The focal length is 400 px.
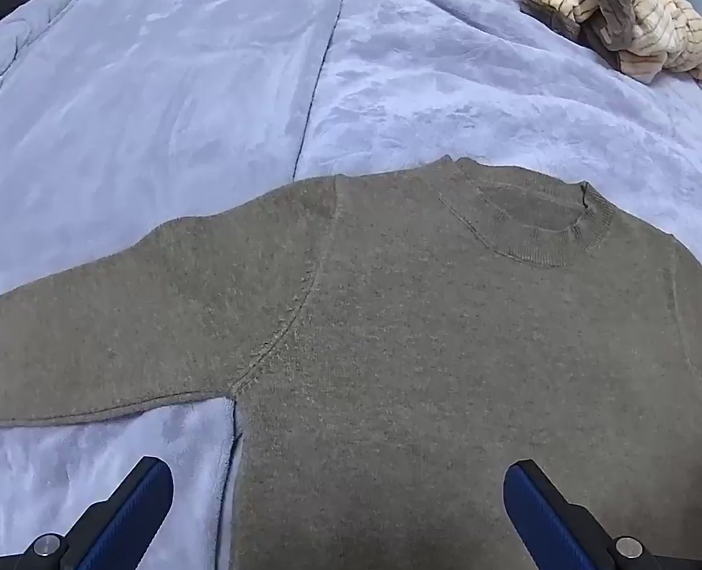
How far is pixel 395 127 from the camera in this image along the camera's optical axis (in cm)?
35.0

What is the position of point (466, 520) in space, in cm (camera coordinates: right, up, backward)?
(7.9, -15.2, -22.2)

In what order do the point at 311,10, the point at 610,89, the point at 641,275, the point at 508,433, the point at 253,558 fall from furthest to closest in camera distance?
the point at 311,10, the point at 610,89, the point at 641,275, the point at 508,433, the point at 253,558

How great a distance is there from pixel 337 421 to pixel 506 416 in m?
0.12

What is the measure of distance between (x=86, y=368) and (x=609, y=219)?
46.6 cm

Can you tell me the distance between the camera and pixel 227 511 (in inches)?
8.90

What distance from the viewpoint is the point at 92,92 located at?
38.4 cm

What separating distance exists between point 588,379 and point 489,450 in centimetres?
10.0

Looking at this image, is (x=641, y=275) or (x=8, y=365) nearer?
(x=8, y=365)

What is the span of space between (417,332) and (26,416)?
1.066ft

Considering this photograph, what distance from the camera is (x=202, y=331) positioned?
27.0cm

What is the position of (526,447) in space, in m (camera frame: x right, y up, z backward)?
(0.125, -0.109, -0.244)

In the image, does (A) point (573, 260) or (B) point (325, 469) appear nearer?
(B) point (325, 469)

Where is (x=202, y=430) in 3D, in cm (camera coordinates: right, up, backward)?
(-10.1, -9.6, -24.4)

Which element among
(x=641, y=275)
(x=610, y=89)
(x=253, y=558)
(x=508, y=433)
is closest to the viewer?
(x=253, y=558)

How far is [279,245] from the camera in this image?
304 mm

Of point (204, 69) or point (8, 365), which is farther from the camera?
point (204, 69)

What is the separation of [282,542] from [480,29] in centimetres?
62.4

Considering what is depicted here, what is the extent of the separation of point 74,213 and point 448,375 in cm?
36.2

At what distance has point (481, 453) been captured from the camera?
24.3 cm

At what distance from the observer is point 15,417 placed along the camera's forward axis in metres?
0.23

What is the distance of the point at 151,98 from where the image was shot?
1.226 feet

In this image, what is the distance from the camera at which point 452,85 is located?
389 mm
